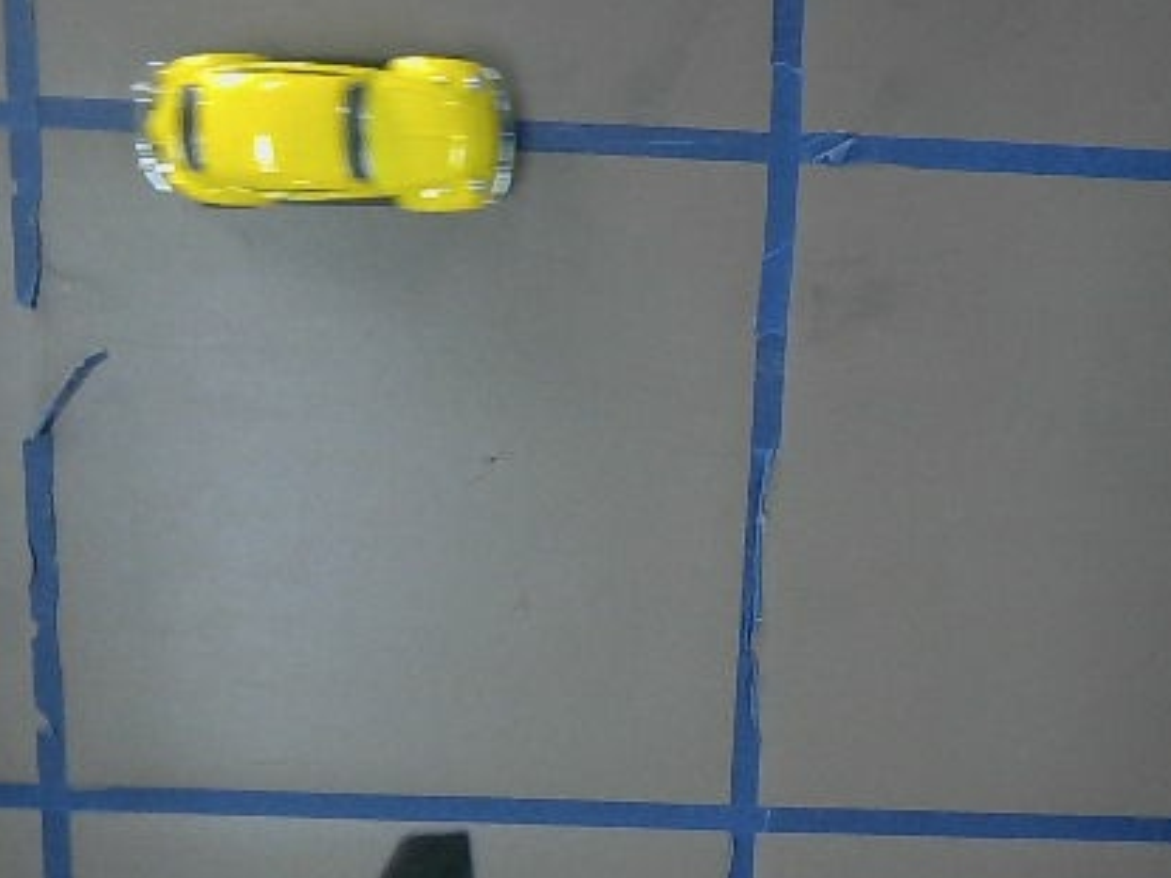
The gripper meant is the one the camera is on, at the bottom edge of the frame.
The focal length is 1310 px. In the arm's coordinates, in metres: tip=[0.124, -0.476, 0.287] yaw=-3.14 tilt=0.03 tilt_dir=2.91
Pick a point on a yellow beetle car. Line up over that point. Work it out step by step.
Yellow beetle car: at (244, 128)
Going straight down, the gripper lands at: (775, 448)
Offset right in the picture ≈ -0.162 m
Offset up in the picture ≈ 0.108 m
Picture right, in the arm's axes = (cos(yaw), sin(yaw)) = (cos(-3.14), sin(-3.14)) = (-1.000, -0.002)
Picture up, in the arm's axes = (-sin(yaw), cos(yaw)) = (0.002, -1.000)
Move = offset right * picture right + offset up * picture up = -0.162 * (-1.000, -0.002) + 0.108 * (0.002, -1.000) = (0.162, -0.108) m
Target = tip + move = (0.124, -0.476) + (0.162, -0.108) = (0.286, -0.584) m
Distance to move = sqrt(0.162^2 + (-0.108)^2) = 0.195 m
Lined up before the move (within 0.02 m)? 0.195 >= 0.02, so no
